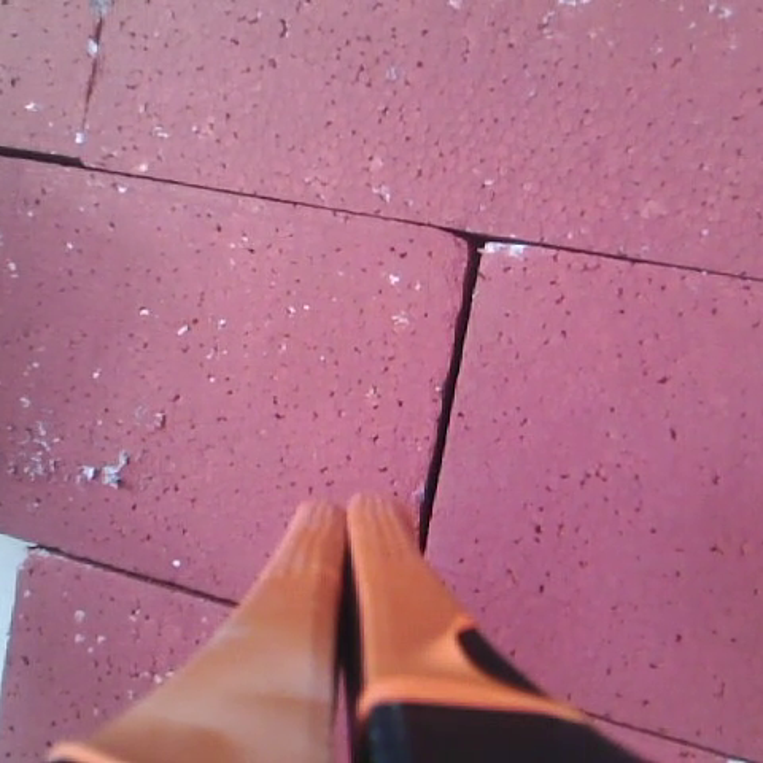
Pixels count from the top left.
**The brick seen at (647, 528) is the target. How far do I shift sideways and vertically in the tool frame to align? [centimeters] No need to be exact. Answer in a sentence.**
You'd move 8 centimetres right and 4 centimetres down.

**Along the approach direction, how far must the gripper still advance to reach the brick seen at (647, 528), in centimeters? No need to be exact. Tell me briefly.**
7 centimetres more.

